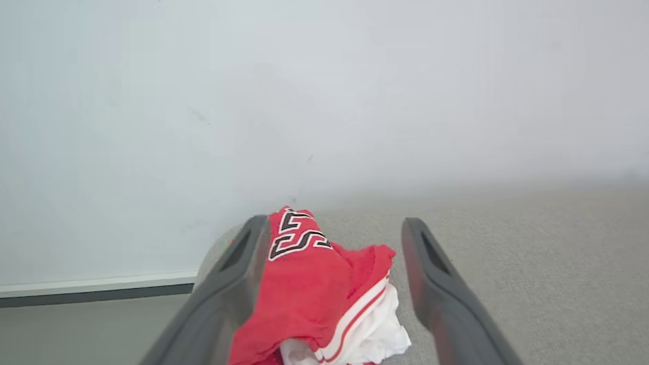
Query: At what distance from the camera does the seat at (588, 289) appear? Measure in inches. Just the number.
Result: 13.7
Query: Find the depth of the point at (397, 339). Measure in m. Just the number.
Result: 0.292
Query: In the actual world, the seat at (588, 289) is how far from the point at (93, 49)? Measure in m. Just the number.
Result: 0.660
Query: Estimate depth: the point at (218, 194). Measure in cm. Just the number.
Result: 58.4
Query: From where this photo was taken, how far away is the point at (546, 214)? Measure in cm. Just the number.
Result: 45.0
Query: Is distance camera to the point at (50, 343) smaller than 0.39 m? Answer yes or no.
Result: no
